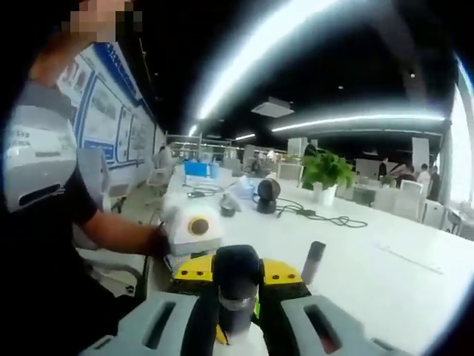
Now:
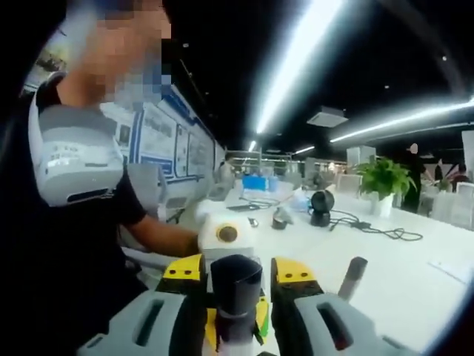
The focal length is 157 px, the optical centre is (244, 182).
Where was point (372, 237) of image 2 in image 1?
[318, 224]
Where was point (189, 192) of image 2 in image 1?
[129, 178]
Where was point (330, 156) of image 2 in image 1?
[270, 144]
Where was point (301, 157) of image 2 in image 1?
[241, 144]
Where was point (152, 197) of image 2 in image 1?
[96, 186]
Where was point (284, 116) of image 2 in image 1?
[229, 103]
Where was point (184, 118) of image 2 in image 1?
[129, 99]
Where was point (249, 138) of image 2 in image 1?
[190, 122]
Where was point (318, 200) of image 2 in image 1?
[265, 188]
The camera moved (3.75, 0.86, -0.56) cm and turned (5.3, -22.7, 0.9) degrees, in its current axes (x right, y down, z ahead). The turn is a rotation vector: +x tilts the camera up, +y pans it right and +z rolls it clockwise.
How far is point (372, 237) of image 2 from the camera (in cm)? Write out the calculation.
Match in image 1: (318, 224)
Lens distortion: too large to triangulate
Estimated depth ≈ 37.9 cm
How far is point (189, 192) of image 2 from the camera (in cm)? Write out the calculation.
Match in image 1: (129, 178)
Lens distortion: too large to triangulate
Estimated depth ≈ 355.6 cm
